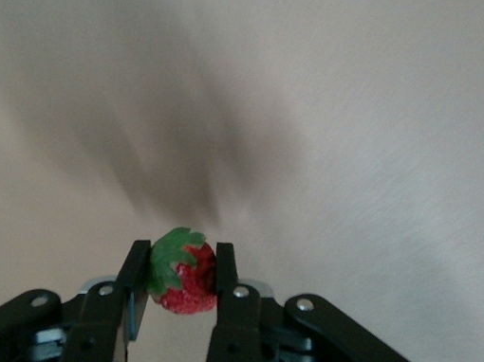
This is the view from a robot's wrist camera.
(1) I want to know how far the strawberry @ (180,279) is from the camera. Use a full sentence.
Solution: The camera is separated from the strawberry @ (180,279) by 5.3 in.
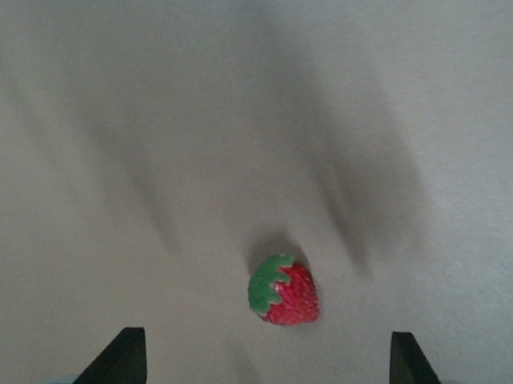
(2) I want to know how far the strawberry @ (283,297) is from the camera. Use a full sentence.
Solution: The camera is separated from the strawberry @ (283,297) by 7.1 in.
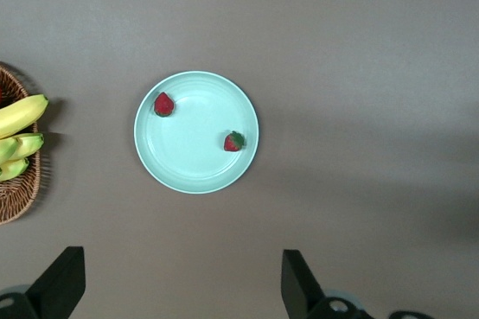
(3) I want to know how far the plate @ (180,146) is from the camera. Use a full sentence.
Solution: The camera is separated from the plate @ (180,146) by 21.9 in.
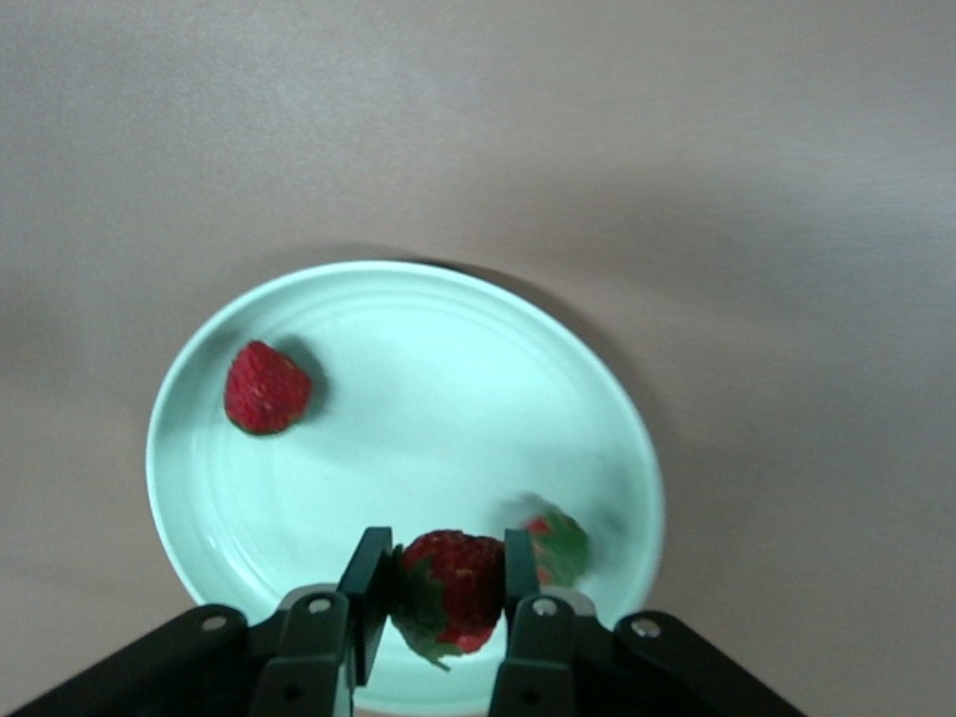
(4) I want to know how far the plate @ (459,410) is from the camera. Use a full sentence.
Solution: The camera is separated from the plate @ (459,410) by 8.7 in.
